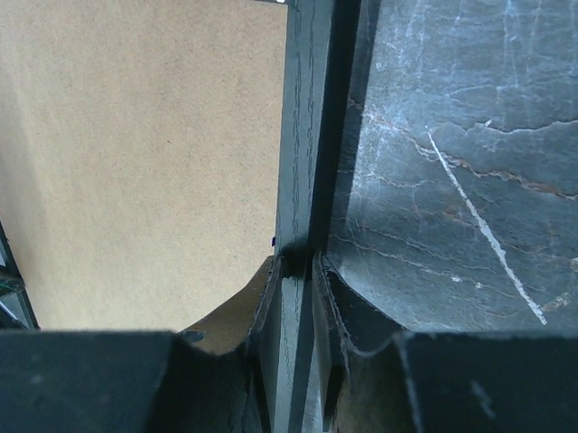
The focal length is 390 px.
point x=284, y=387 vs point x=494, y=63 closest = point x=494, y=63
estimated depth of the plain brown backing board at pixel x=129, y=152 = 20 cm
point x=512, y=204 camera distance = 11 cm
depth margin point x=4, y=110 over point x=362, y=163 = 14 cm
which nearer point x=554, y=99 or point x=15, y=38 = point x=554, y=99
